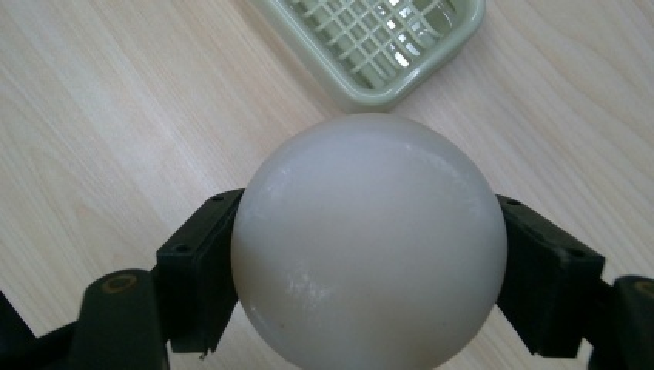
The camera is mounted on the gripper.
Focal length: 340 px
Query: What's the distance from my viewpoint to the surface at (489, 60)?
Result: roughly 0.192 m
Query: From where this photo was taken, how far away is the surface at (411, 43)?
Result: roughly 0.180 m
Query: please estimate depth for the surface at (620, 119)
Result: roughly 0.191 m
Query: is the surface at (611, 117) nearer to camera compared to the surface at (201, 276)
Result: no
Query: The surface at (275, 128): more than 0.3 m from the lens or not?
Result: no
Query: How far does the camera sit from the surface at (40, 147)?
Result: roughly 0.199 m
